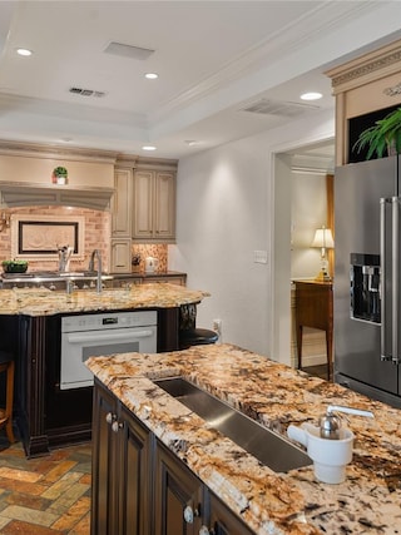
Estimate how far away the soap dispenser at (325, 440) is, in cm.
102.6
